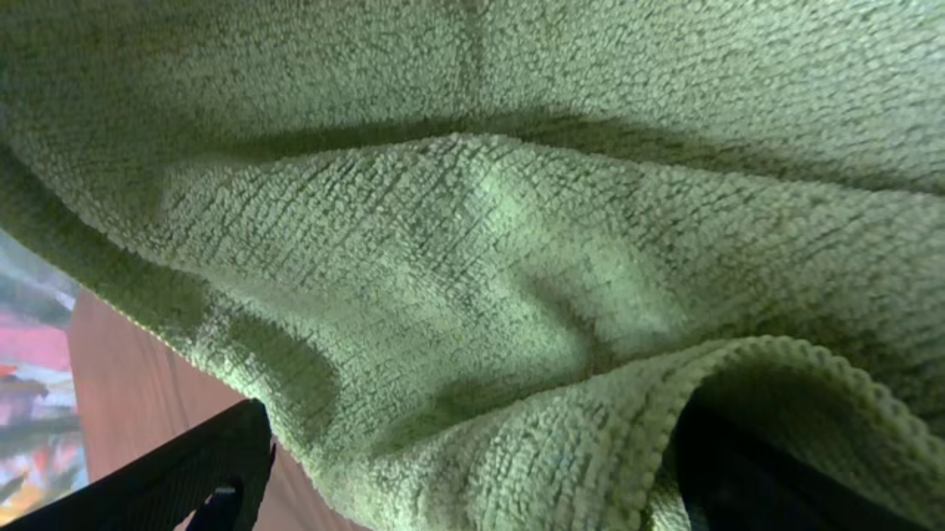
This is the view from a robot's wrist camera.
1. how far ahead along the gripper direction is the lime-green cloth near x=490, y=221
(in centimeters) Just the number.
3.5
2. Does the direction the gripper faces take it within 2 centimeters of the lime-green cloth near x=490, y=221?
no
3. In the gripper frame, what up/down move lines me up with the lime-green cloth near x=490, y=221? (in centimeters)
up by 3.3
